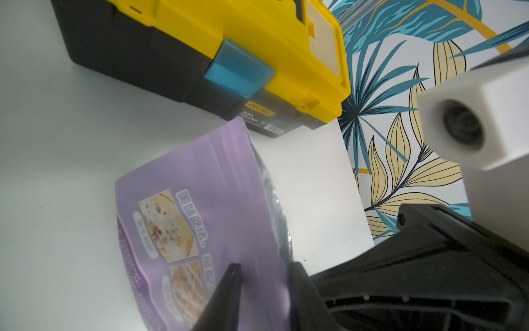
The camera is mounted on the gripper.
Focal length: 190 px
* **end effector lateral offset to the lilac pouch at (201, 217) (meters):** left by 0.037
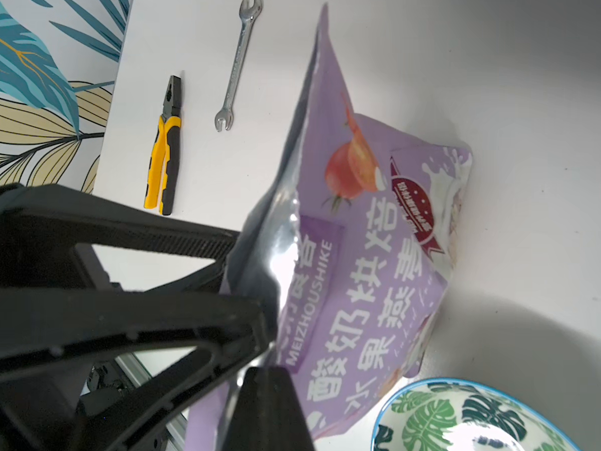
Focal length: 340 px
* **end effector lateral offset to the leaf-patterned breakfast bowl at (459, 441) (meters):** right by 0.138
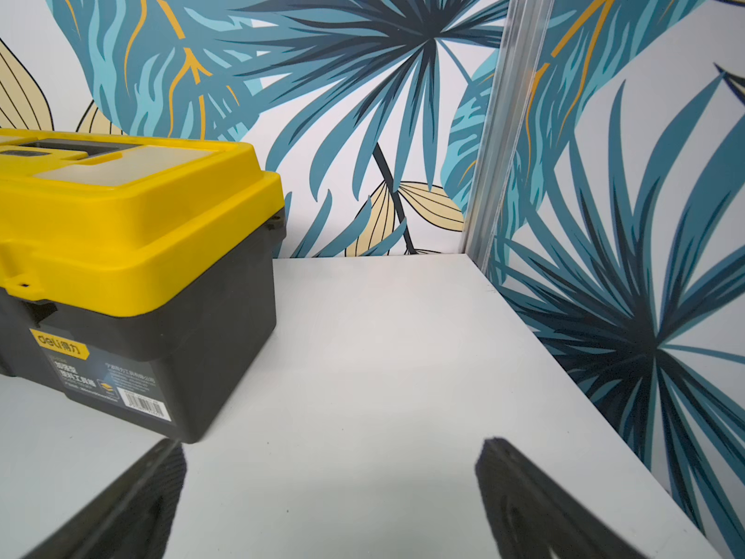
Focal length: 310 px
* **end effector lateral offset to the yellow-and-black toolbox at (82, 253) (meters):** left by 0.123
